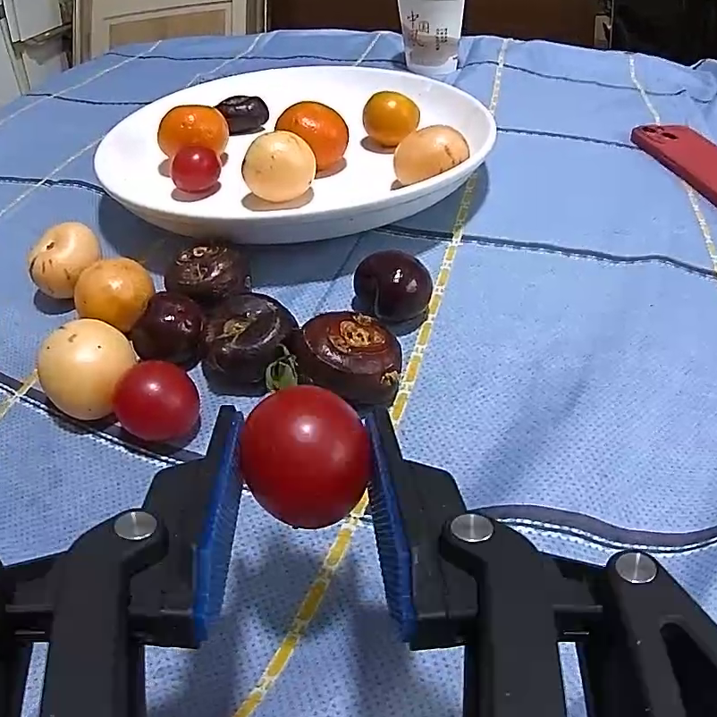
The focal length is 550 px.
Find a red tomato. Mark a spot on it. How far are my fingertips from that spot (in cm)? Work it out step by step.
Where the fingertips would meet: pixel (310, 436), depth ≈ 12.9 cm
Red tomato: pixel (304, 458), depth ≈ 10.7 cm
Ahead = object depth - fingertip depth = 10.7 - 12.9 = -2.2 cm
Right of the fingertips ≈ -0.1 cm
Down from the fingertips ≈ -0.2 cm
Straight-line distance = √(ahead² + right² + down²) = √((-2.2)² + (-0.1)² + (-0.2)²) = 2.2 cm
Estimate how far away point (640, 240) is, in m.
0.272
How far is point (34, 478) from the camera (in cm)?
18.6
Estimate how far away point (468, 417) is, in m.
0.195
